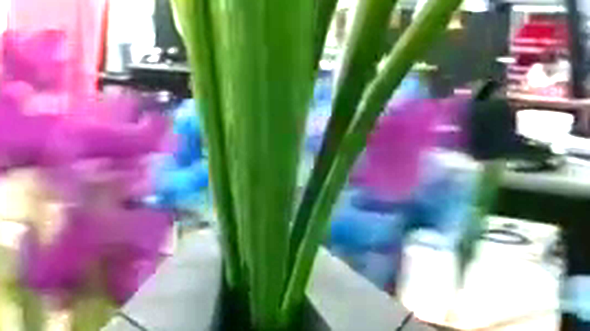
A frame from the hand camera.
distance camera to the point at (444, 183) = 270 mm
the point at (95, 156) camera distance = 191 mm
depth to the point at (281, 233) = 84 mm
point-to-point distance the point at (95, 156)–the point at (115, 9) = 5429 mm
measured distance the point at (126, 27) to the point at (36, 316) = 5414 mm
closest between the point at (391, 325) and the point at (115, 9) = The point at (391, 325)
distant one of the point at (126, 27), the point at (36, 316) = The point at (126, 27)
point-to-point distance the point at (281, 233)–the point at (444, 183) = 193 mm
